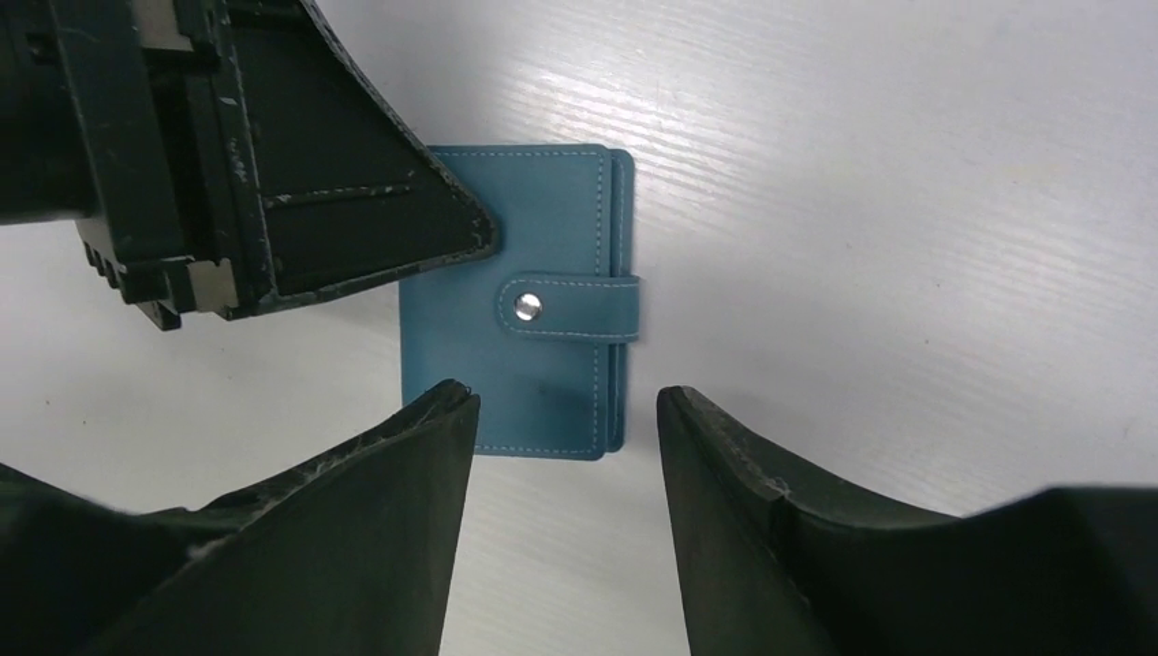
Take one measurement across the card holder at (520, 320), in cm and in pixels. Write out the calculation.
Actual size ~ 10.2 cm
Edge pixels: (518, 146), (518, 455)
Size in the image = 455 - 146 = 309 px
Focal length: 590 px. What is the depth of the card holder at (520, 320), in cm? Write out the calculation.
Depth = focal length * actual size / size in the image = 590 * 10.2 / 309 = 19.5 cm
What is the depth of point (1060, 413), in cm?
18.8
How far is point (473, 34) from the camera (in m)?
0.199
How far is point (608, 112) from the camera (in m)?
0.196
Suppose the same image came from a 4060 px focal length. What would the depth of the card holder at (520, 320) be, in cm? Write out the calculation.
Depth = focal length * actual size / size in the image = 4060 * 10.2 / 309 = 134.0 cm
